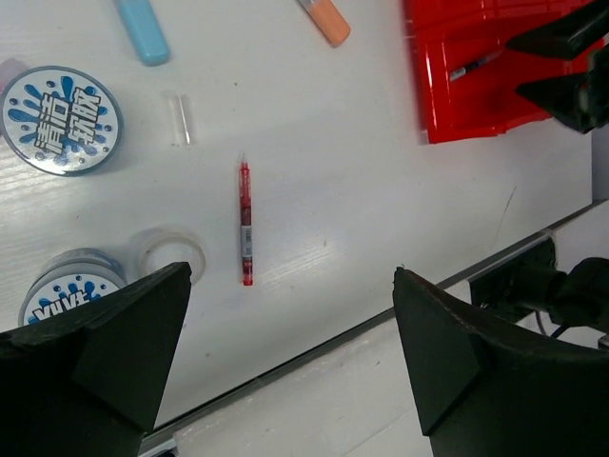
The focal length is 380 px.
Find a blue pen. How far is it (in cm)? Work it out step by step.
Pixel: (138, 16)
Edges: (129, 36), (158, 23)
Size in pixels = sqrt((158 - 129)^2 + (36 - 23)^2) = 32 px
Actual size ≈ 2.4 cm
Depth = focal length * actual size / size in pixels = 380 * 2.4 / 32 = 28.5 cm
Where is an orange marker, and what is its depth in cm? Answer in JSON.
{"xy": [322, 14], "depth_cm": 34.6}
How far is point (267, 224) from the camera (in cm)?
36.5
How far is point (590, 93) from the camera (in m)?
0.313
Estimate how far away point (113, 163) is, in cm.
29.5
